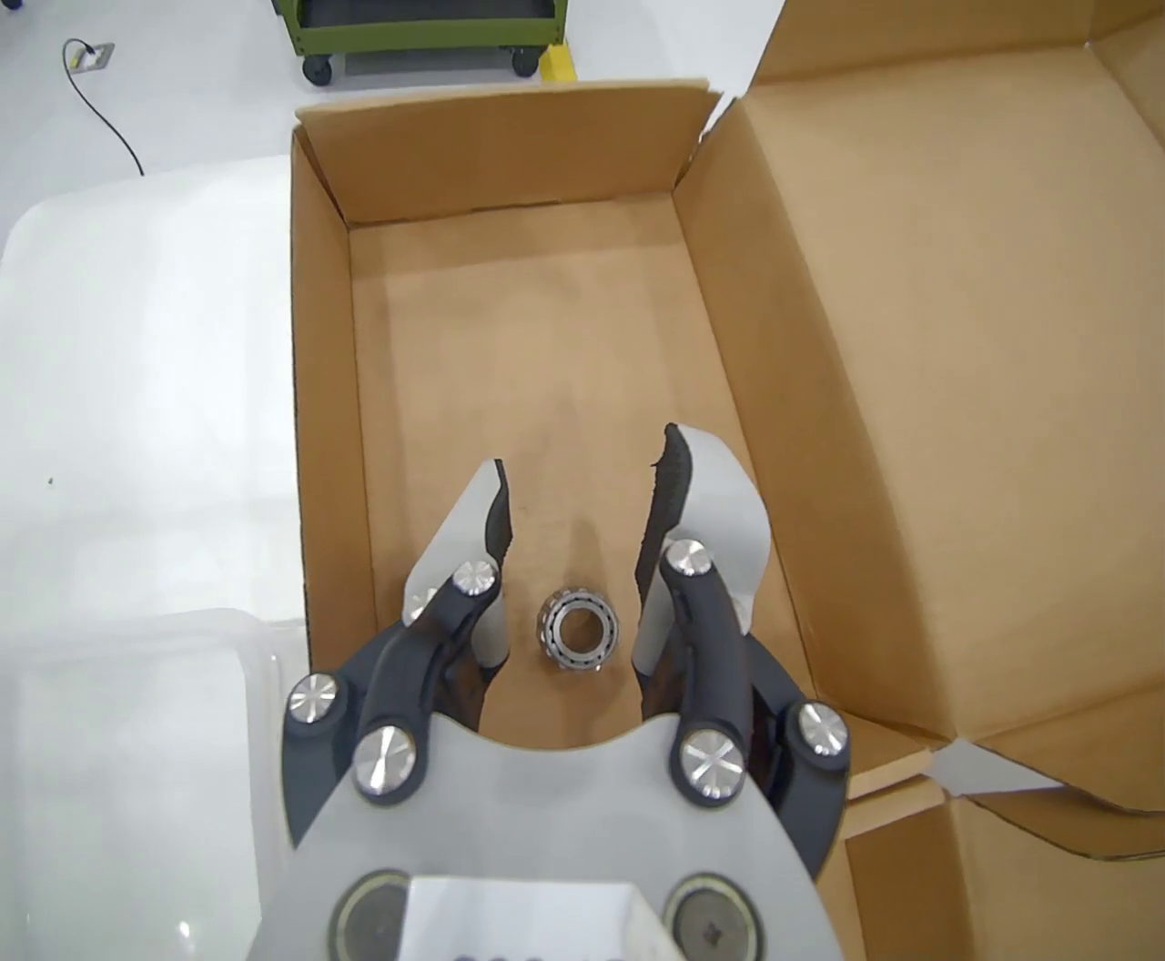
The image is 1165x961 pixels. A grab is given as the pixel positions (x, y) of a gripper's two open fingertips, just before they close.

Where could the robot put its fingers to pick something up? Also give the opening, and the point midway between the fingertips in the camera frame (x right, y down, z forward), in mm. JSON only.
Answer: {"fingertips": [[514, 651], [633, 603]], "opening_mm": 58, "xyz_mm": [2, 75, 197]}

